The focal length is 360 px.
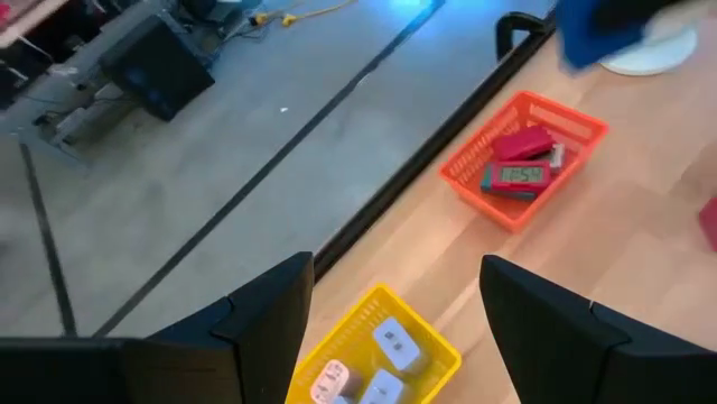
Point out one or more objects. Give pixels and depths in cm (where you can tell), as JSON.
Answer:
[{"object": "yellow tray", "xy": [375, 354]}, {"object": "orange tray", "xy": [525, 157], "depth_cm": 43.1}]

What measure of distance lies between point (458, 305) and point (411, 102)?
156.0cm

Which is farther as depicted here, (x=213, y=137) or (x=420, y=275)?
(x=213, y=137)

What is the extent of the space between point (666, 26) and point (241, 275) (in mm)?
1586

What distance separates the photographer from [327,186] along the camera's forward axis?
1719 millimetres

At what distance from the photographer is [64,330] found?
184.3cm

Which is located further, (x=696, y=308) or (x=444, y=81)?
(x=444, y=81)

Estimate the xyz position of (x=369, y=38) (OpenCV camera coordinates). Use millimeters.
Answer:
(45, -1028, 2228)

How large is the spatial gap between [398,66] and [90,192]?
86.47 inches

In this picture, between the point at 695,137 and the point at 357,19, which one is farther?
the point at 357,19

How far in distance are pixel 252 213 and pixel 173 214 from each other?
551 mm

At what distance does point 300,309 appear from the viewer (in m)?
0.093

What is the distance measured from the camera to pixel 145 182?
2.270 metres

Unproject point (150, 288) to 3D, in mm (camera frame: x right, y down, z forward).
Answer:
(-1043, 411, 1778)

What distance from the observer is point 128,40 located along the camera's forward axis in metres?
2.244

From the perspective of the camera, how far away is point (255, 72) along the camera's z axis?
8.133 feet

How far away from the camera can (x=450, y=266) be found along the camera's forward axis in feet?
1.379

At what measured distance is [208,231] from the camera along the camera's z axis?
1.838m
